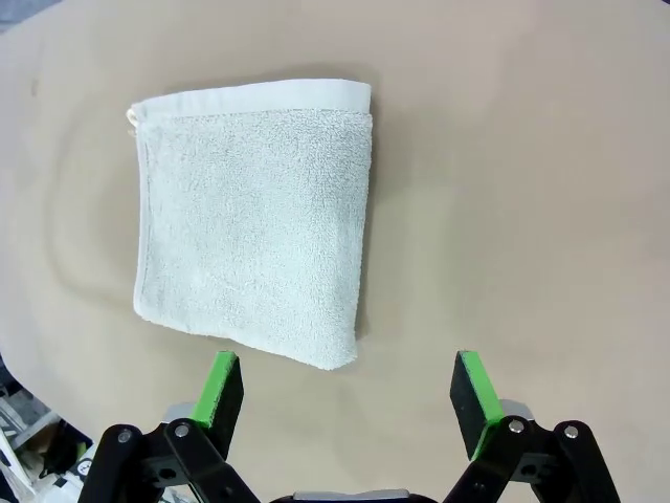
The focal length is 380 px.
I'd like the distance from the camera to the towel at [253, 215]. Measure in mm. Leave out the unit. 246
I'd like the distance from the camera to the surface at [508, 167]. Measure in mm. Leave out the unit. 206
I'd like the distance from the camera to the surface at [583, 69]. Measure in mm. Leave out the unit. 175
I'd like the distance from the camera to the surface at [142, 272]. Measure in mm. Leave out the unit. 283
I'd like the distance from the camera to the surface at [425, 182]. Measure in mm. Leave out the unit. 224
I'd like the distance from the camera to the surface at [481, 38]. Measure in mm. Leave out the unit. 189
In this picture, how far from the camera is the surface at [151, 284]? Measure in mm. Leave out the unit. 284
